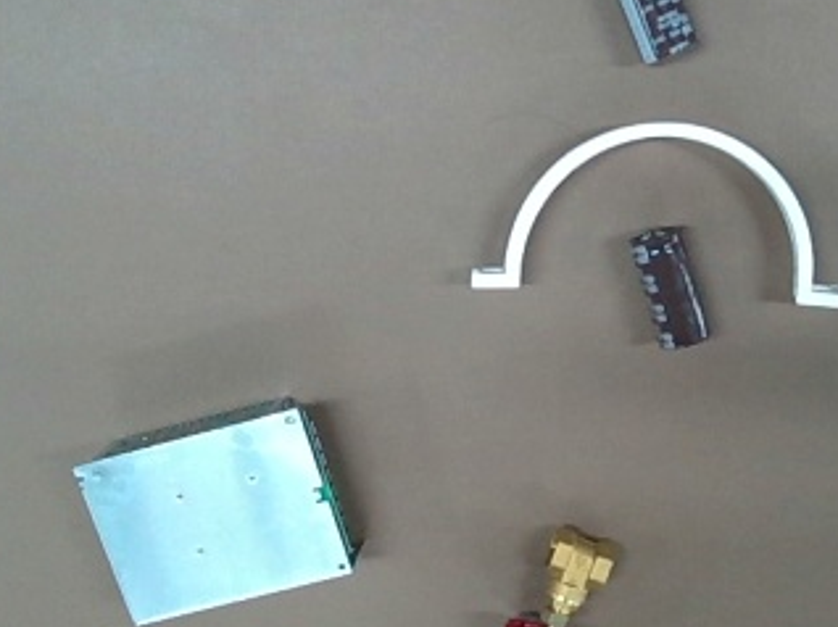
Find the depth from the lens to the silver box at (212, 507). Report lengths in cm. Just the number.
55.4
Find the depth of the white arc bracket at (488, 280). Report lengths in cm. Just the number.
53.9
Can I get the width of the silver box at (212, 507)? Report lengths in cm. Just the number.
13.1
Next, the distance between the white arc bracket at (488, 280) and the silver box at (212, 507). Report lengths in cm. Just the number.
19.5
